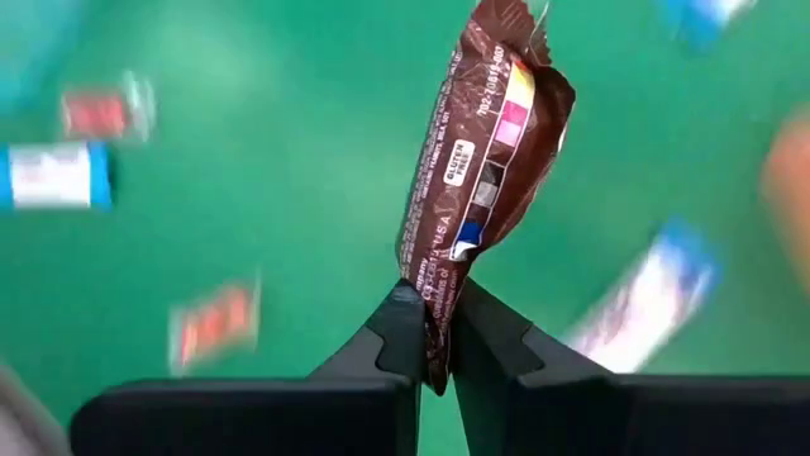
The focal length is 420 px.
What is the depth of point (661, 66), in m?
0.194
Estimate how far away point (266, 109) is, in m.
0.248
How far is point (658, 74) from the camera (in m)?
0.194
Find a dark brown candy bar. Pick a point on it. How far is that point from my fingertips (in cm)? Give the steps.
Where the fingertips would meet: pixel (443, 297), depth ≈ 10.9 cm
Dark brown candy bar: pixel (504, 101), depth ≈ 7.6 cm
Ahead = object depth - fingertip depth = 7.6 - 10.9 = -3.3 cm
Right of the fingertips ≈ 0.8 cm
Down from the fingertips ≈ -4.1 cm
Distance = sqrt(ahead^2 + right^2 + down^2) = sqrt((-3.3)^2 + 0.8^2 + (-4.1)^2) = 5.3 cm
